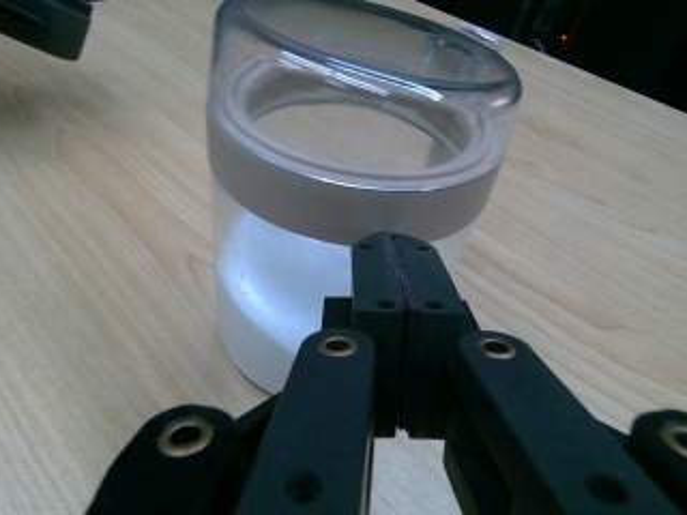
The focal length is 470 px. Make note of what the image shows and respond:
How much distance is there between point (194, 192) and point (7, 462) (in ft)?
0.455

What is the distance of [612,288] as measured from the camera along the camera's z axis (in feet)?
0.745

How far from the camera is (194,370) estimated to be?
0.163m

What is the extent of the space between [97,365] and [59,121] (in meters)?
0.174

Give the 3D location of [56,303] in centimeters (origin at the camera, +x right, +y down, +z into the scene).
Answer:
(-10.7, 1.7, 17.5)

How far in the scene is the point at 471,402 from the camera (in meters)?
0.067

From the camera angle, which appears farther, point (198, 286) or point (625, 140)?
point (625, 140)

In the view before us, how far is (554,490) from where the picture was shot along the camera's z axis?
0.046 m

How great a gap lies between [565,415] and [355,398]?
0.026m

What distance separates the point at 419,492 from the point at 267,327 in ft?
0.228

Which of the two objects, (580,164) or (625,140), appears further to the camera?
(625,140)

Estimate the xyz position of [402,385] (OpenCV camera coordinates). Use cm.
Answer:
(1.0, 2.3, 8.2)

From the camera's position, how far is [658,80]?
1325 millimetres

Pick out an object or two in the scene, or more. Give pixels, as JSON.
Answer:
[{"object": "grey seal band", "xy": [359, 181]}]

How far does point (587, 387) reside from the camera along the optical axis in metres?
0.181

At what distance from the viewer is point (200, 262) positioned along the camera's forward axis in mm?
200

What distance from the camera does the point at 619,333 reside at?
0.673 ft
